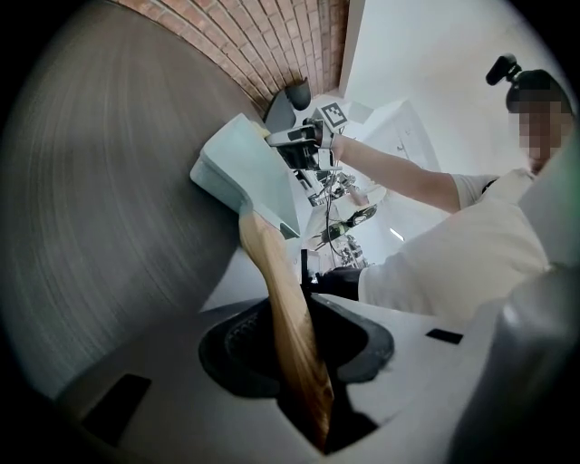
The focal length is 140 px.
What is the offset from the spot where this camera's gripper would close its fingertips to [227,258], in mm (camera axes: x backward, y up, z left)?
(-7, 27, 68)

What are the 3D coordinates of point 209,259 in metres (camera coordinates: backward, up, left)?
(-0.100, -0.025, 0.067)

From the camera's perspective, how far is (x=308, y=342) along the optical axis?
0.227 ft

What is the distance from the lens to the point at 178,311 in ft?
0.20

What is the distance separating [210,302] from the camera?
85mm

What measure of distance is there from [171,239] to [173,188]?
0.05m

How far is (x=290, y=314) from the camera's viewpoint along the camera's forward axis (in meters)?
0.08

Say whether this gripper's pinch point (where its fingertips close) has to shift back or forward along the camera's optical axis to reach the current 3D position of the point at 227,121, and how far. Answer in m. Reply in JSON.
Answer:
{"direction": "forward", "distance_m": 0.109}

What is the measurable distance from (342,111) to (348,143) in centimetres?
7.8

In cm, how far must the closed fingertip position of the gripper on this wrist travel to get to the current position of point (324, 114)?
31.9

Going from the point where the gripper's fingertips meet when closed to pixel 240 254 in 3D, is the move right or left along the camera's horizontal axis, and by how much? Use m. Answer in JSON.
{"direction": "left", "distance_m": 0.061}

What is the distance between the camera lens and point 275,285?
0.279ft

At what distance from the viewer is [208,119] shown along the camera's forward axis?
164 mm

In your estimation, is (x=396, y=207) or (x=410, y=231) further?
(x=396, y=207)

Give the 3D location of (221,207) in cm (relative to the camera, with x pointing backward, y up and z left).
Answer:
(-13.6, 2.4, 7.6)

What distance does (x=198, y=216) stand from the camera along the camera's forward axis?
10.6 centimetres

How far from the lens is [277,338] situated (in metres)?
0.08

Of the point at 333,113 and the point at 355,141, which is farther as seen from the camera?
the point at 355,141

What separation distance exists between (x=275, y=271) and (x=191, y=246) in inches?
2.64

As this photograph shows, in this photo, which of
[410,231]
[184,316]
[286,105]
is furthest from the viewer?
[410,231]

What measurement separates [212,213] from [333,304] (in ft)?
0.42

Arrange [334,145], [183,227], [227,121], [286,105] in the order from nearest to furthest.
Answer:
[183,227] → [227,121] → [334,145] → [286,105]

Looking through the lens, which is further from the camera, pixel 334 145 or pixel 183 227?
pixel 334 145

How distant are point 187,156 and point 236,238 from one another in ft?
0.34

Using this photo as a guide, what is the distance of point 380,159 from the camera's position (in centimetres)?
29.2

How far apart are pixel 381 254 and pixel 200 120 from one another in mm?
4143

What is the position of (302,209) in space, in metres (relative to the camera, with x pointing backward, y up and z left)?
(-0.485, 0.070, -0.036)
